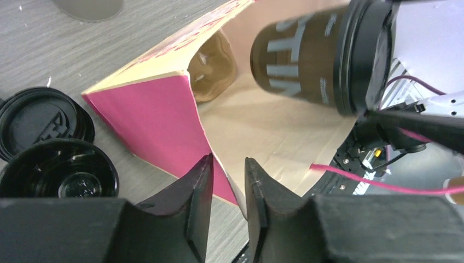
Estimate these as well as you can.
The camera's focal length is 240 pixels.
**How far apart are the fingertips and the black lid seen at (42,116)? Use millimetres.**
260 millimetres

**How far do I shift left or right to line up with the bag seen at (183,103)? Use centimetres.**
2.4 centimetres to the left

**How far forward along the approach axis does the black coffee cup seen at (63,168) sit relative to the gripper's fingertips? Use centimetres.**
5.7 centimetres

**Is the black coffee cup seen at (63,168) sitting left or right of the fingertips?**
left

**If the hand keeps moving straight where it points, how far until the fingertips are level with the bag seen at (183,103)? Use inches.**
0.4 inches

